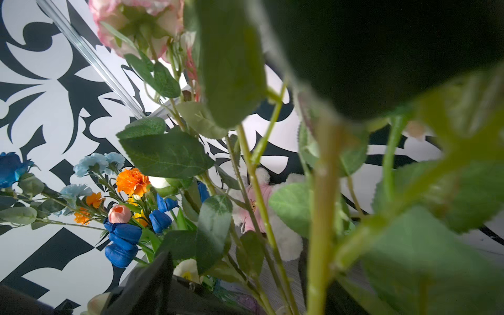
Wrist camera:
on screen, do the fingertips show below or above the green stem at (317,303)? above
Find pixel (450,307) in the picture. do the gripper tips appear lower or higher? higher
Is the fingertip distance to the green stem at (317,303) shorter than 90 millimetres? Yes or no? yes
